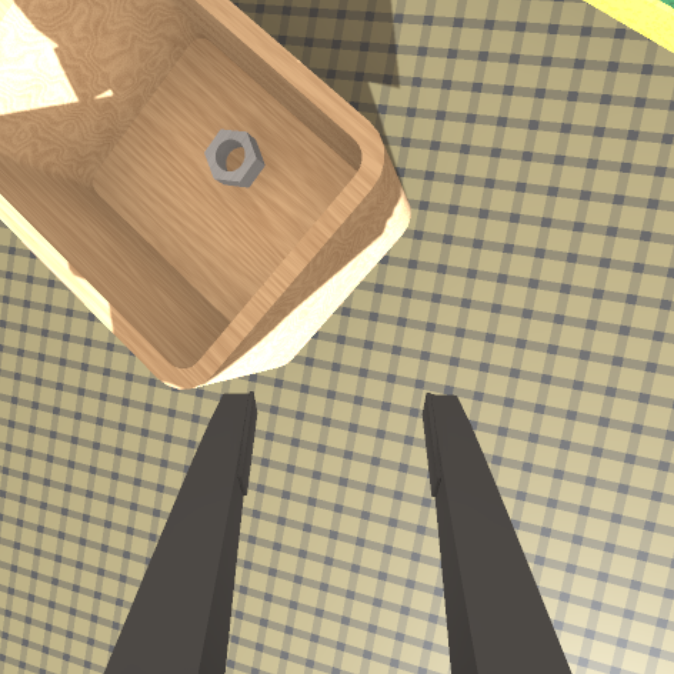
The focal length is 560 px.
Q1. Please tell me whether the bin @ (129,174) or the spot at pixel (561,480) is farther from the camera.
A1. The bin @ (129,174)

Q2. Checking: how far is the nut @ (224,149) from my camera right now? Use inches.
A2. 8.9in

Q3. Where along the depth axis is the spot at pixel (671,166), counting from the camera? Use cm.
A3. 19.8cm

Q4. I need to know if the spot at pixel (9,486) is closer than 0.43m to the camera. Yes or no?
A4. Yes

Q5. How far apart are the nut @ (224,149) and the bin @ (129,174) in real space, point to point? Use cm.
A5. 4.7cm

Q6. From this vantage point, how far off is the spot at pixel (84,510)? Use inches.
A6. 10.0in

